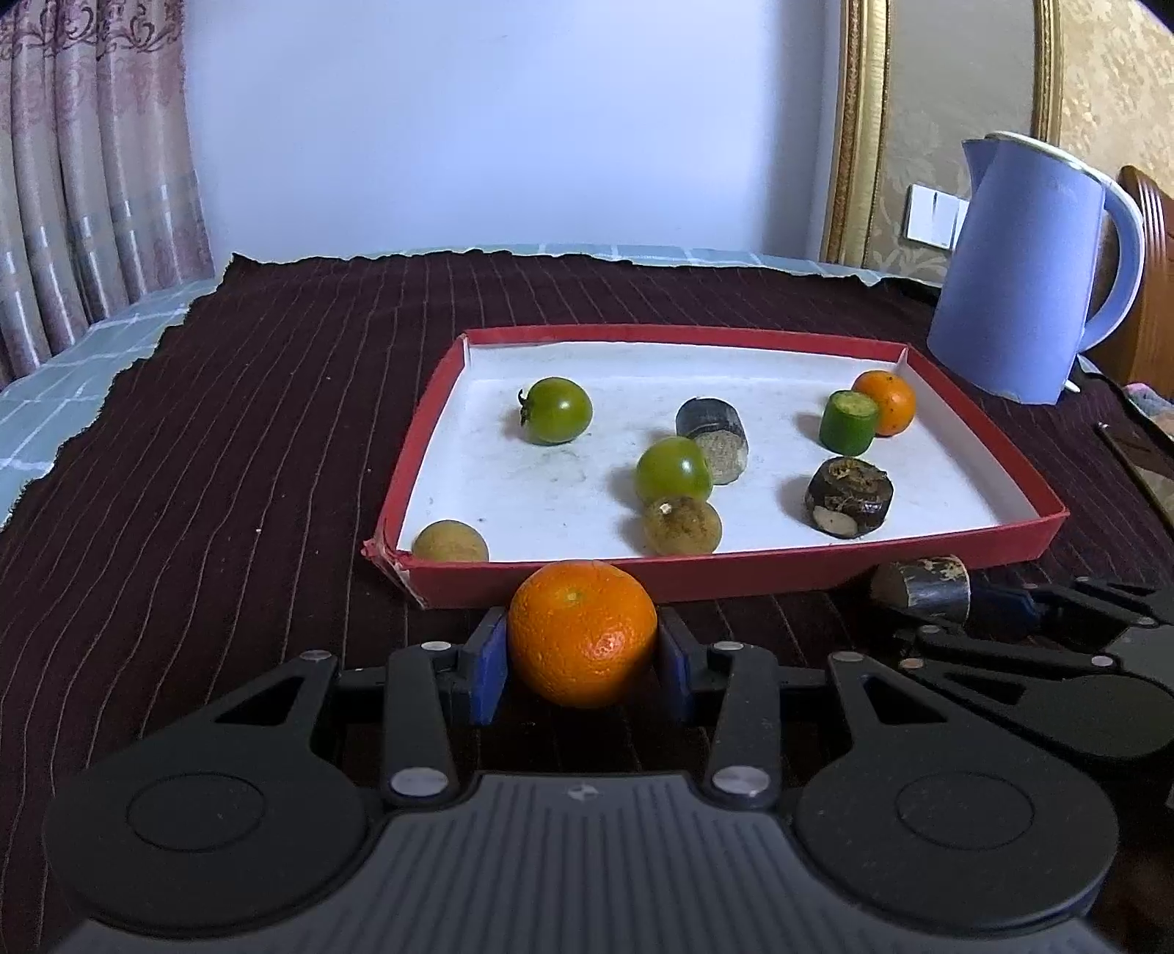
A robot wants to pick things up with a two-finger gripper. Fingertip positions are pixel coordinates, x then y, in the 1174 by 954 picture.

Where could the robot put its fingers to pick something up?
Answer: [[511, 420], [599, 435]]

